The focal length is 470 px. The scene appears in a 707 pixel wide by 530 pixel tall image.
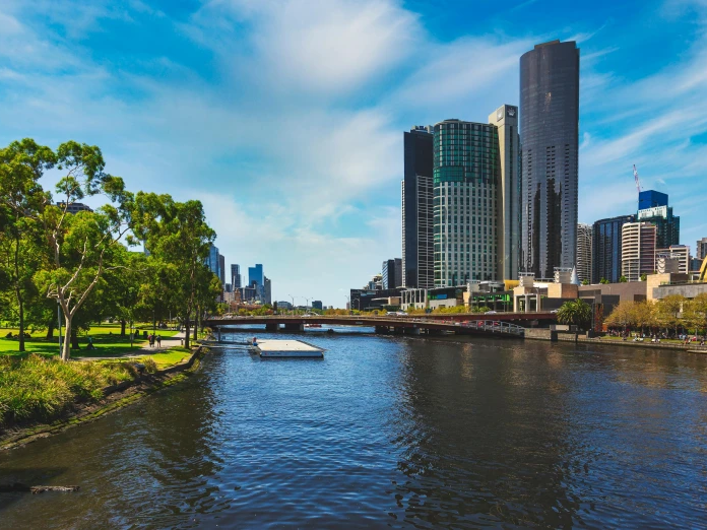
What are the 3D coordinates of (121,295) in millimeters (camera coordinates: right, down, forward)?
(-37766, 5073, 76900)

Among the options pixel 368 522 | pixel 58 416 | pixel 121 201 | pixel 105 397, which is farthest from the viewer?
pixel 121 201

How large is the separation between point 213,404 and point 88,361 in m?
14.7

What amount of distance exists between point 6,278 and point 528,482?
174 feet

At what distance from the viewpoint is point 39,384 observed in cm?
3609

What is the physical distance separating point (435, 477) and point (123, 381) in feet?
111

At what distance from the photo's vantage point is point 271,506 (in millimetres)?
22082

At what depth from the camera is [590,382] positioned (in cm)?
6144

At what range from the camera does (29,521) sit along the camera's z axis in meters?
19.9

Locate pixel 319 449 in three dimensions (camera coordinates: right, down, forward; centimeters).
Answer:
(-223, 1220, 3082)

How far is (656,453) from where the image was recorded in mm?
30717

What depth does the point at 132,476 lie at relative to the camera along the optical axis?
25.4 m

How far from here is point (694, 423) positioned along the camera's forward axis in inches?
1525

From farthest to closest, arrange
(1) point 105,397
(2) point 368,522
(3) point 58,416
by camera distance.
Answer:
(1) point 105,397 → (3) point 58,416 → (2) point 368,522

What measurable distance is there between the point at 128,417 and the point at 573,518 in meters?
33.3

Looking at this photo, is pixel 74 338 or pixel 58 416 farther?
pixel 74 338

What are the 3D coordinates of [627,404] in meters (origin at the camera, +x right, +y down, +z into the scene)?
(27.95, 14.26, 46.67)

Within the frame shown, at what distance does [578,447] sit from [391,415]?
15494 mm

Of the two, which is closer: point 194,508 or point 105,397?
point 194,508

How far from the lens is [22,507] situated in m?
21.2

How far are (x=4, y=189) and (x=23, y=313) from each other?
76.3ft

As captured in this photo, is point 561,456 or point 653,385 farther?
point 653,385

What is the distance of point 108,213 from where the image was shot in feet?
167
